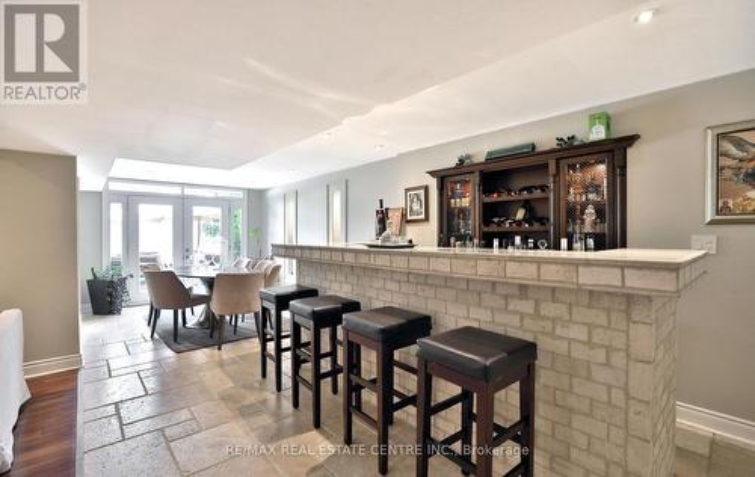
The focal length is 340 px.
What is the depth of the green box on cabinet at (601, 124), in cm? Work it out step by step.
Endpoints: (599, 112), (599, 139)
True size ≈ 22.6 cm
Apparent size = 139 - 112 = 27 px
Distance from the camera = focal length × true size / apparent size = 340 × 22.6 / 27 = 284.6 cm
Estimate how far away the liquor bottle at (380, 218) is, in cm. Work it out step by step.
Endpoints: (381, 198), (380, 237)
True size ≈ 37.5 cm
Apparent size = √((381 - 380)² + (237 - 198)²) = 39 px
Distance from the camera = focal length × true size / apparent size = 340 × 37.5 / 39 = 326.9 cm
